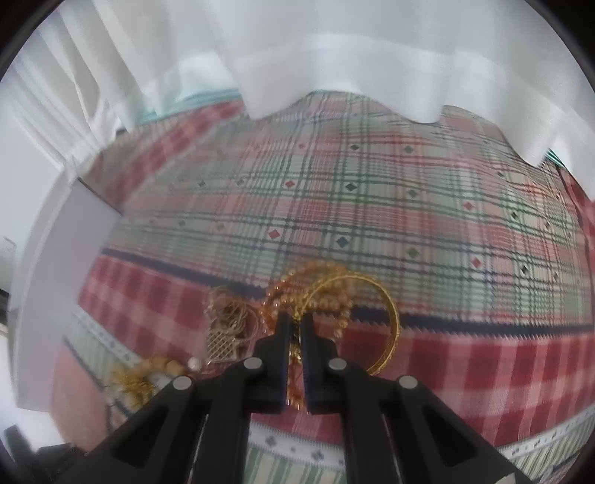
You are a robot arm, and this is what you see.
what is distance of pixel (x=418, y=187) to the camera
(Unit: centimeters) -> 16.5
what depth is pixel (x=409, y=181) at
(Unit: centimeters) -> 16.9
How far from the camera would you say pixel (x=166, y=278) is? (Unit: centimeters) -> 19.4
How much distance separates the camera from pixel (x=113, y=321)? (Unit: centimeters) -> 19.3
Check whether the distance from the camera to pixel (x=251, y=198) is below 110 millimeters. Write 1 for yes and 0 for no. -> 0
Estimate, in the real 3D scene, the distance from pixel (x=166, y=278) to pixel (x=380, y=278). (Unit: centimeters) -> 18.8
